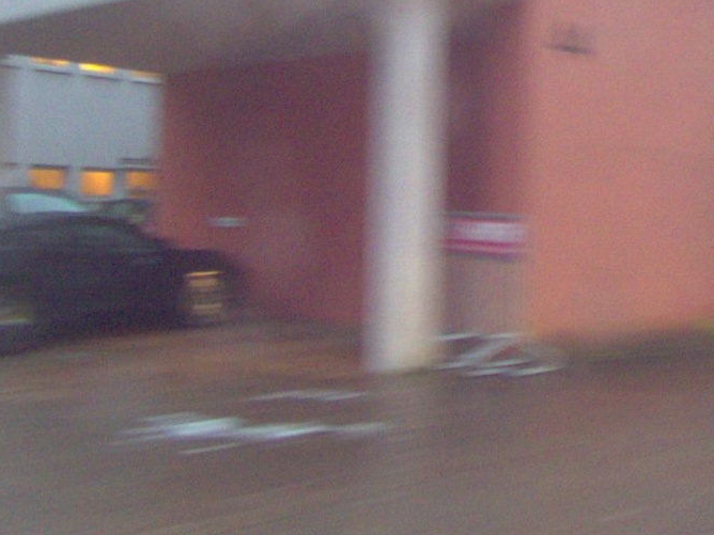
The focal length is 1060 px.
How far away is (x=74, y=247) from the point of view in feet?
34.7

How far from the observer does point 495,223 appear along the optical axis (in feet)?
27.4

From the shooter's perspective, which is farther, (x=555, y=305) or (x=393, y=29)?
(x=555, y=305)

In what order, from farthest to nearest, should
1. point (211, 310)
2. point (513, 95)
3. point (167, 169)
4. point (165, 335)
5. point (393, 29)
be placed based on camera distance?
point (167, 169) → point (211, 310) → point (165, 335) → point (513, 95) → point (393, 29)

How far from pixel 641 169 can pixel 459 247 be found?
1.94 metres

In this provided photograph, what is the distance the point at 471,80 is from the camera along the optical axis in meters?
10.8

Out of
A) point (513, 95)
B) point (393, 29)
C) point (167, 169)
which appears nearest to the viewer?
point (393, 29)

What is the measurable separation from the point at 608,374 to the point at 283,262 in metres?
5.76

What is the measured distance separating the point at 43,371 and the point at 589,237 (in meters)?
4.62

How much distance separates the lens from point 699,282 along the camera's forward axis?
32.1 ft

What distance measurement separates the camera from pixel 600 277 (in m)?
9.11

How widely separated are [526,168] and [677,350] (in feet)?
7.34

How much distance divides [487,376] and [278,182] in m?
5.65

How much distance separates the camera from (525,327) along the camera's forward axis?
8.75 meters

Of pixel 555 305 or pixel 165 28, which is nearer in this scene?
pixel 555 305

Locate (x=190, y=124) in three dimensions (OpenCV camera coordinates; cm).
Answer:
(-216, -182, 1414)

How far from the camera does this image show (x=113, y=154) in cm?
2955

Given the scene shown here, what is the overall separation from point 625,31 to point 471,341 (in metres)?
3.06

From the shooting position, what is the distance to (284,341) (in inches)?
403

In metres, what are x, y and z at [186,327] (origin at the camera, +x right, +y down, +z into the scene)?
(-1.78, 0.60, 11.53)

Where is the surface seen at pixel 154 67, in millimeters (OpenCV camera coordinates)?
(-2670, -2569, 14387)

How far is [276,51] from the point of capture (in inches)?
489

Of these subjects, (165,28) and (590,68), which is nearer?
(590,68)
